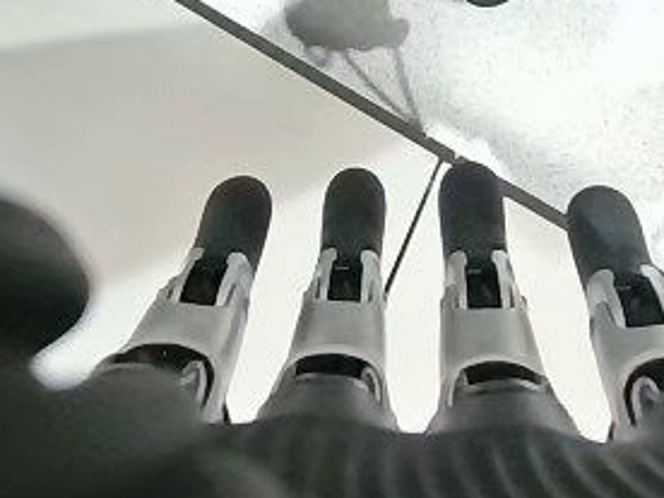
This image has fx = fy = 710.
> How far does the camera sit from the spot at (513, 13)?
The depth of the spot at (513, 13) is 53.2 centimetres.
> Tell me the distance from the viewpoint to the spot at (648, 80).
The spot at (648, 80) has a depth from the camera of 52.6 centimetres.
> Work out which of the spot at (504, 49) and the spot at (410, 193) is closer to the camera.
Depth-wise, of the spot at (504, 49) and the spot at (410, 193), the nearer is the spot at (410, 193).
> Which one is more in the foreground, the spot at (585, 58) or the spot at (133, 70)?
Of the spot at (585, 58) and the spot at (133, 70), the one in front from the camera's view is the spot at (133, 70).
> Could you estimate how far the spot at (138, 294) is from the camera?
The z-distance from the camera to the spot at (138, 294) is 26.9 centimetres.
